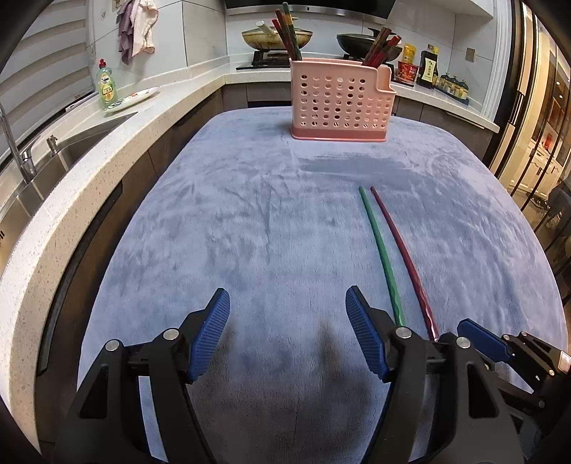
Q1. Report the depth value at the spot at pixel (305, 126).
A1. Close to 34.8 cm.

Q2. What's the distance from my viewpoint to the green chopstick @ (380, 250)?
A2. The camera is 20.4 cm from the green chopstick @ (380, 250).

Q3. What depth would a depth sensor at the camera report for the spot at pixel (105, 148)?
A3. Around 24.6 cm.

